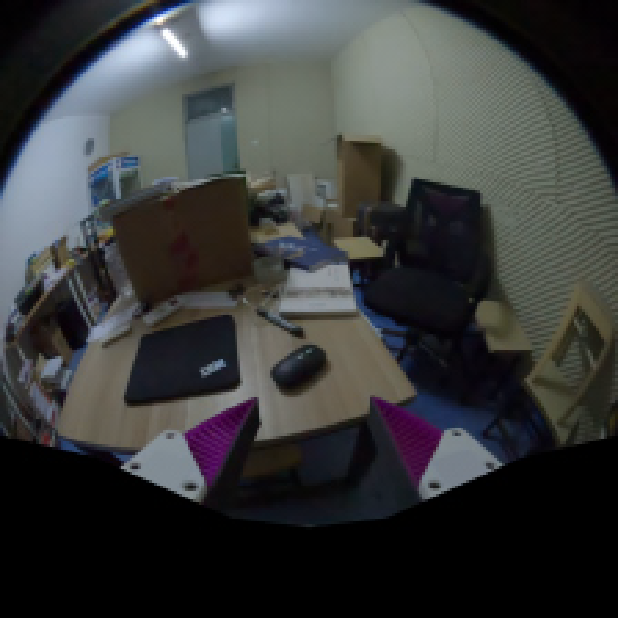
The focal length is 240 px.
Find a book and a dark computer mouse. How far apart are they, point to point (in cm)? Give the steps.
Book: at (329, 291), depth ≈ 58.7 cm
Dark computer mouse: at (302, 365), depth ≈ 37.9 cm
Difference in the image plane ≈ 14.7 cm
Depth difference = 58.7 − 37.9 = 20.8 cm
Straight-line distance = √(difference in the image plane² + depth difference²) = √(14.7² + 20.8²) = 25.5 cm
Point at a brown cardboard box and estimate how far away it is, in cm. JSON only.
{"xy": [197, 235], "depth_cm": 60.7}
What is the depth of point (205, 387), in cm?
37.5
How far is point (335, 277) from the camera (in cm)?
64.6
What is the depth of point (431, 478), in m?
0.064
